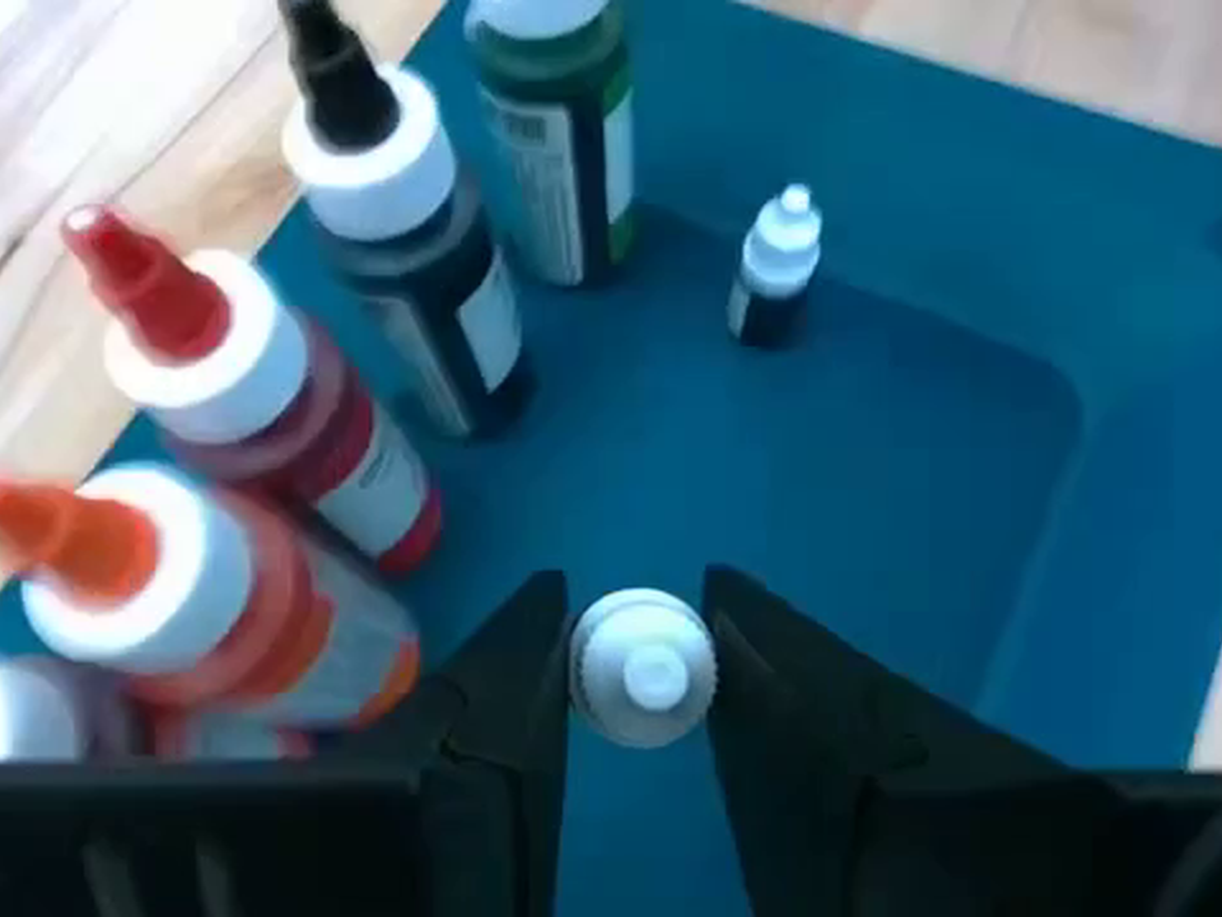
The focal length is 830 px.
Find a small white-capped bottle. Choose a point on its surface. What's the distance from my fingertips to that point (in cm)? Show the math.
Where the fingertips would meet: at (644, 610), depth ≈ 11.0 cm
Small white-capped bottle: at (780, 243), depth ≈ 18.6 cm
Ahead = object depth - fingertip depth = 18.6 - 11.0 = 7.6 cm
Right of the fingertips ≈ 3.8 cm
Down from the fingertips ≈ -6.9 cm
Total distance = sqrt(ahead^2 + right^2 + down^2) = sqrt(7.6^2 + 3.8^2 + (-6.9)^2) = 10.9 cm
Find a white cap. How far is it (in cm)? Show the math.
Location: (640, 648)
Edge pixels: (642, 589), (642, 747)
Span in the image = 747 - 589 = 158 px
Physical span ≈ 1.8 cm
Distance from the camera = focal length * physical span / span in the image = 830 * 1.8 / 158 = 9.5 cm
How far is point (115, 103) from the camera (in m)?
0.280
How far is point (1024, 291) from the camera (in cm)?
19.9
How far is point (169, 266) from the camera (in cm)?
11.4
